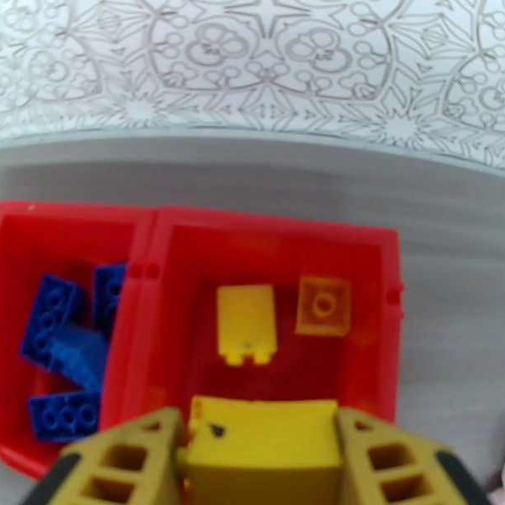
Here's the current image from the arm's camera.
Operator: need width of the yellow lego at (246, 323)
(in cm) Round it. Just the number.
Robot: 3
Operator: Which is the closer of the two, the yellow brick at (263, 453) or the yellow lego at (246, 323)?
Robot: yellow brick
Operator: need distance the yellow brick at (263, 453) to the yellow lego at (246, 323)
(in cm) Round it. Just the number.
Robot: 12
